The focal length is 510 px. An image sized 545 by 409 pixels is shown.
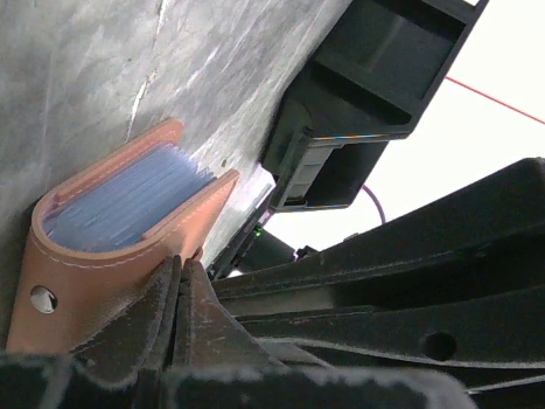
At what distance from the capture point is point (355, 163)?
1.366 ft

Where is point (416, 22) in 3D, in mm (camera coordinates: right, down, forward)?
(98, -126, 366)

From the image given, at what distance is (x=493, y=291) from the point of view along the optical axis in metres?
0.156

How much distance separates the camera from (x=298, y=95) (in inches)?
12.60

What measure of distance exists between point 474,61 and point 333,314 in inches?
25.20

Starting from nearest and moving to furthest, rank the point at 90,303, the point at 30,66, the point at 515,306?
the point at 30,66 → the point at 90,303 → the point at 515,306

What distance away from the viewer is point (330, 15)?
31.5 cm

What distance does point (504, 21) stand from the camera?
0.672 m

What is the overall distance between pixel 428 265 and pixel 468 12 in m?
0.266

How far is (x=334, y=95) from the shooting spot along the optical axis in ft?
1.063

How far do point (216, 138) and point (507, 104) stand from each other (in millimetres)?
606

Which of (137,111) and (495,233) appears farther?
(495,233)

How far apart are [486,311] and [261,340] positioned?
0.214 feet

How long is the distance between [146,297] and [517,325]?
101mm

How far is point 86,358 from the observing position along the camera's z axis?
0.074 metres

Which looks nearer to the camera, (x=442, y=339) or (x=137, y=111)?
(x=137, y=111)

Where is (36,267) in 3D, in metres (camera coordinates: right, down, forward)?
(-0.052, 0.014, 0.105)

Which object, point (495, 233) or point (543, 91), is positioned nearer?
point (495, 233)

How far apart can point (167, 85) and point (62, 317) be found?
0.068m

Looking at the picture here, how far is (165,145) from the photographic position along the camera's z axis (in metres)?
0.148

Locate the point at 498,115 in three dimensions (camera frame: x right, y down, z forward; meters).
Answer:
(0.302, -0.120, 0.726)

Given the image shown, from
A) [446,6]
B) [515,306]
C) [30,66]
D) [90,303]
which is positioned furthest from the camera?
[446,6]

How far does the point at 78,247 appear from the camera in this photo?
0.108 meters
